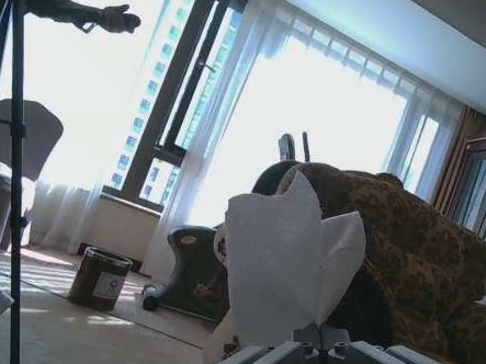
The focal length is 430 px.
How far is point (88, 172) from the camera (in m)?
2.983
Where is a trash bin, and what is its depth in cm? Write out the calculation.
Location: (102, 272)
Edge pixels: (78, 271), (121, 288)
Size in the image = sqrt((121 - 78)**2 + (288 - 271)**2) = 46 px
Actual size ~ 20.5 cm
Distance from the camera = focal length * actual size / size in the image = 430 * 20.5 / 46 = 191.6 cm
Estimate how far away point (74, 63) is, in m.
2.894
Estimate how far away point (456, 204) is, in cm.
370.7
